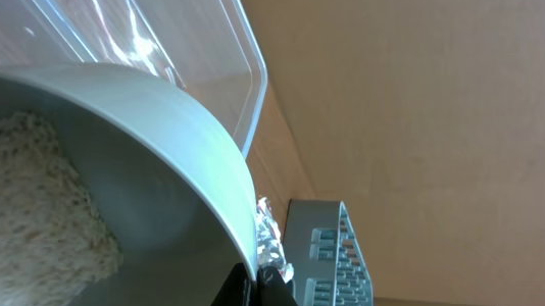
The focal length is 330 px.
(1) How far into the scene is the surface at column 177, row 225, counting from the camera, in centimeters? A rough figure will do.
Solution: Close to 13 cm.
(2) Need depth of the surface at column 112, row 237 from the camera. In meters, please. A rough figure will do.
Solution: Around 0.13 m.
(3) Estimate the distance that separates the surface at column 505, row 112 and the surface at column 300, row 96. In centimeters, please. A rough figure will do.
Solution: Close to 36 cm.
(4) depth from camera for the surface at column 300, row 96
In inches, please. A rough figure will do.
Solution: 26 in from the camera.
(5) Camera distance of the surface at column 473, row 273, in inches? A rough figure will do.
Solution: About 40 in from the camera.
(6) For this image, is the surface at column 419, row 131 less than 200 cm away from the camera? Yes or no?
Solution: yes
